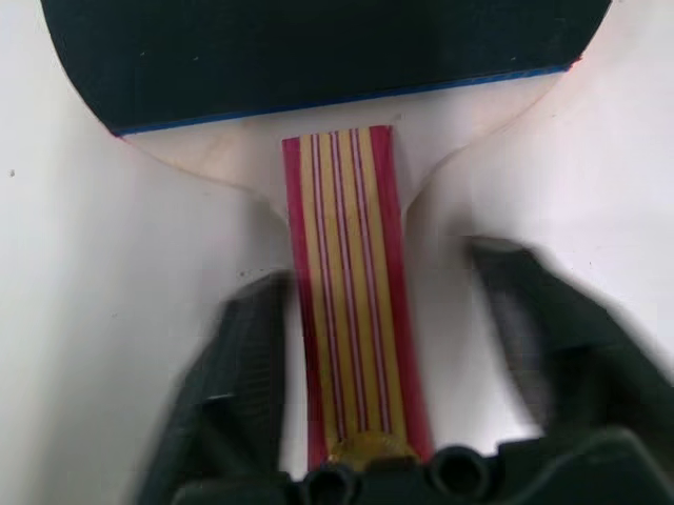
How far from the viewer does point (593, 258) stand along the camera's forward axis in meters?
0.109

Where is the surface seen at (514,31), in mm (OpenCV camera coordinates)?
(43, -53, 97)

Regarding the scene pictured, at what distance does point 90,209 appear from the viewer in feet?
0.394

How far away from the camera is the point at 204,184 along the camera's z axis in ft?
0.389

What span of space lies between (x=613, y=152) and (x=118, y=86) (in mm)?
130

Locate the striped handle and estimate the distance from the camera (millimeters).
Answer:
(353, 285), 91 millimeters

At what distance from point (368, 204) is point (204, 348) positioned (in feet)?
0.151

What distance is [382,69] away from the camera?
98 mm

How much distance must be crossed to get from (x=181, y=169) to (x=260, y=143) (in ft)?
0.072

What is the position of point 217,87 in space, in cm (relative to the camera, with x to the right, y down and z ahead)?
(-2.8, -4.1, 10.2)

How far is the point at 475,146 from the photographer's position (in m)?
0.113

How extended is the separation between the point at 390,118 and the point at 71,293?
0.333 ft

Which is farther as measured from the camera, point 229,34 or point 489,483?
point 229,34

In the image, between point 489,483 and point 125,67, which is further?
point 125,67

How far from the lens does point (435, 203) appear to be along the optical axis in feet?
0.365

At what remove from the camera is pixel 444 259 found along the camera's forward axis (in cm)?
10.8

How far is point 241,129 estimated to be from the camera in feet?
0.345
